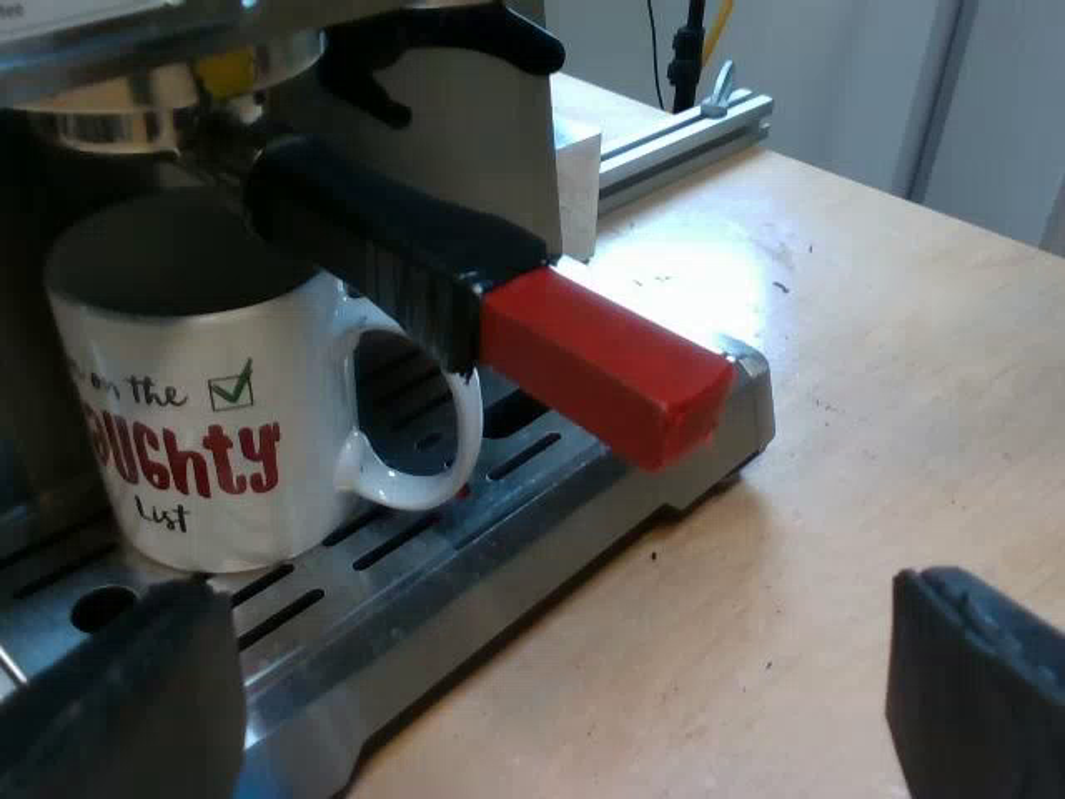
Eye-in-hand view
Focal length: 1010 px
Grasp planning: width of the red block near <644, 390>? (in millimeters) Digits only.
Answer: 24
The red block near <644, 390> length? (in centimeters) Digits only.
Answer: 4.9
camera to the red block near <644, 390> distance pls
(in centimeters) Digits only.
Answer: 17.2
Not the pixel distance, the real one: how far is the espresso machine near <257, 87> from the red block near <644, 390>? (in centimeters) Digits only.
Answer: 12.3
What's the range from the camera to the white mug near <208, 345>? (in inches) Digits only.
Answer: 10.4
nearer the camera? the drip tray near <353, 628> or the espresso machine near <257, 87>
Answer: espresso machine
